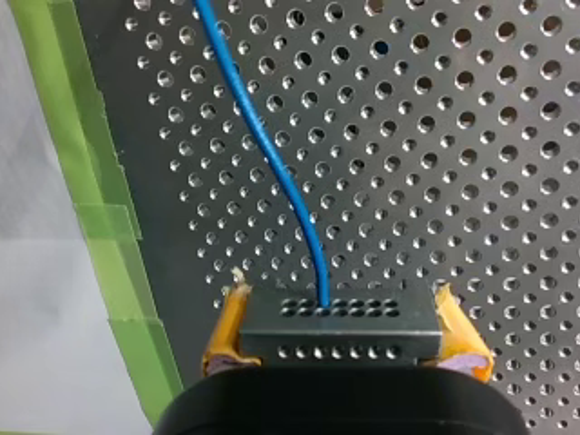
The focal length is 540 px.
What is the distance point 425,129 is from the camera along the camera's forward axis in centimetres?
28.8

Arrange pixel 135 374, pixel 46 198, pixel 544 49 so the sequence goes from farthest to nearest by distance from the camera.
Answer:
pixel 135 374 > pixel 46 198 > pixel 544 49

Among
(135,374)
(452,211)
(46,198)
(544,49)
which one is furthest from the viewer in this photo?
(135,374)

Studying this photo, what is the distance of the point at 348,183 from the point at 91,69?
0.523 feet

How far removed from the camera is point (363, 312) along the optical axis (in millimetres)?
113

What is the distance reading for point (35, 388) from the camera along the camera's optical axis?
0.476m

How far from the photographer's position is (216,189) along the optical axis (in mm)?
336

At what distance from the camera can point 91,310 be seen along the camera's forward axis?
0.413 metres

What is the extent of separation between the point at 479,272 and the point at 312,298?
0.224 metres

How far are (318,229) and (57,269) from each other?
0.200 meters

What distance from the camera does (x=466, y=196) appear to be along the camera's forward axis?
0.298 meters

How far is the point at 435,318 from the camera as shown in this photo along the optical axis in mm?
109

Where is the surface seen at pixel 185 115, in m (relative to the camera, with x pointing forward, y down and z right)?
(0.319, -0.058, -0.059)

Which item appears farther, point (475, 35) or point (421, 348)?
point (475, 35)

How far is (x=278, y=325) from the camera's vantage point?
10.9 centimetres

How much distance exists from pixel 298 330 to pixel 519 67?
21.0 cm

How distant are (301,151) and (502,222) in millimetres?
121

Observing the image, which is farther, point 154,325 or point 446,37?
point 154,325

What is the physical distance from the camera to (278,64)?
0.955 feet

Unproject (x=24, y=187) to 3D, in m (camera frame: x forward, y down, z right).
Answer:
(0.380, -0.020, -0.176)

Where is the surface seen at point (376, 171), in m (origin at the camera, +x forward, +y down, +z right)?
(0.303, -0.026, 0.048)

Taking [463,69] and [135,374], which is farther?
[135,374]

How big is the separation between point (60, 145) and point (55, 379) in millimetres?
217
